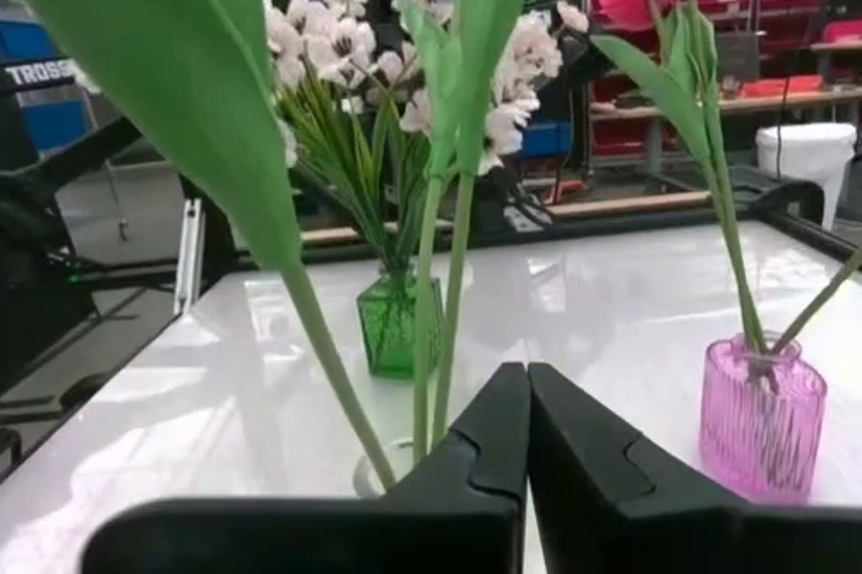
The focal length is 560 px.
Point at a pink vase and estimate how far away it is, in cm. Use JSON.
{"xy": [763, 417], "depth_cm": 28.3}
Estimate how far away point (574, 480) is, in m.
0.072
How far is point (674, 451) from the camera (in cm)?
33.9
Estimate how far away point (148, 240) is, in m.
4.041
